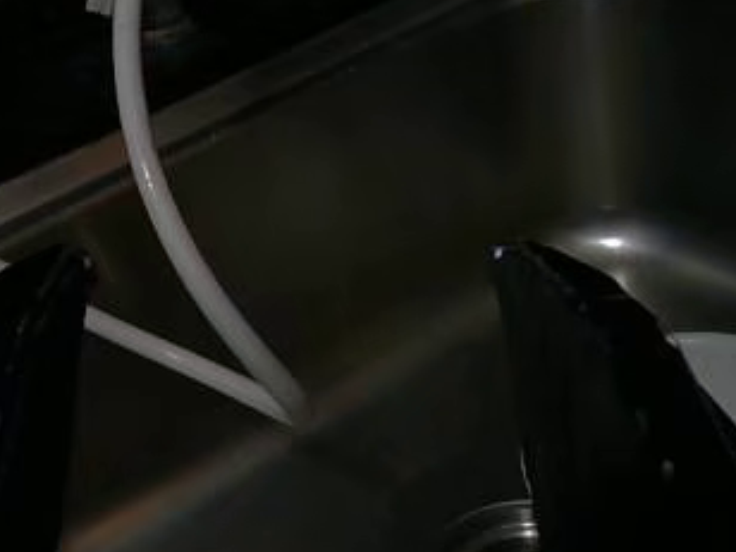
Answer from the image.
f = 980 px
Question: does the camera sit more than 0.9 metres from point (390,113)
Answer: No

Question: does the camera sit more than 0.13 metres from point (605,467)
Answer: No

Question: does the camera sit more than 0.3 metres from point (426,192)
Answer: Yes

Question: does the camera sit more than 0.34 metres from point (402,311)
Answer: Yes

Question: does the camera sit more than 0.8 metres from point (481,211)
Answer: No

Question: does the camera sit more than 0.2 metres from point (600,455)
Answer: No

